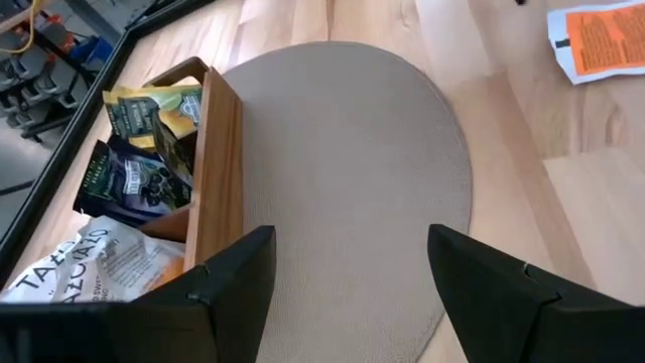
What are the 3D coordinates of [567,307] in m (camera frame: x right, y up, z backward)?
(0.042, -0.021, -0.056)

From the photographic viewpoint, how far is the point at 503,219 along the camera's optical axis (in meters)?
0.179

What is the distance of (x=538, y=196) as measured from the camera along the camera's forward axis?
178 mm

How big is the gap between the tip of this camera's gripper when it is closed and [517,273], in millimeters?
51

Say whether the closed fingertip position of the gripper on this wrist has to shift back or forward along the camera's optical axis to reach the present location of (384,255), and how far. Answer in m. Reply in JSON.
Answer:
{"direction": "forward", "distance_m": 0.086}

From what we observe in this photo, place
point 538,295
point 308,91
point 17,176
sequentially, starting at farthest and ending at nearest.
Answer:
1. point 17,176
2. point 308,91
3. point 538,295

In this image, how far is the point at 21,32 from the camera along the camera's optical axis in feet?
6.729

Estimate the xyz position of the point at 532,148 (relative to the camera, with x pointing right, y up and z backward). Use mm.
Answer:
(124, 21, -193)

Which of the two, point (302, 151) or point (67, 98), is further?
point (67, 98)

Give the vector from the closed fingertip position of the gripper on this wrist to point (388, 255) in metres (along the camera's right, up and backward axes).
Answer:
(0.028, -0.023, -0.085)

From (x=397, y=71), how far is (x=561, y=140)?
0.134 metres

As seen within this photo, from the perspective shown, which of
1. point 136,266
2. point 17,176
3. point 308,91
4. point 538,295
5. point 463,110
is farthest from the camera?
point 17,176

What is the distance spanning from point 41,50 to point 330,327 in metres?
3.054

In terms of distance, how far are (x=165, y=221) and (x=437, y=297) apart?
0.179 m

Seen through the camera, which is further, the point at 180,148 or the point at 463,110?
the point at 180,148

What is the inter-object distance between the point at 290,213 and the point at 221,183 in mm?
59

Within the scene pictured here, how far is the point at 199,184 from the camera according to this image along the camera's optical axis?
0.225 metres

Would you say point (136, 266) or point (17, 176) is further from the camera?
point (17, 176)

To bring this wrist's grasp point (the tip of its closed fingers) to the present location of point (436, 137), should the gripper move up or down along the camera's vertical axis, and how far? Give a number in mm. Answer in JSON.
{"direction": "up", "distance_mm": 51}

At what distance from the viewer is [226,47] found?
432mm

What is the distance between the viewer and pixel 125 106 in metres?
0.278

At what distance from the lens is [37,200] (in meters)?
0.406

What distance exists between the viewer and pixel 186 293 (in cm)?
6.3

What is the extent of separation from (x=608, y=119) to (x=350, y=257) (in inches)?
6.64

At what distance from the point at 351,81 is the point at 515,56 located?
127 millimetres

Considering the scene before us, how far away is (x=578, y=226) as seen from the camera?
0.534 ft

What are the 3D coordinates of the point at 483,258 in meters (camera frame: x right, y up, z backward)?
(0.038, -0.018, -0.078)
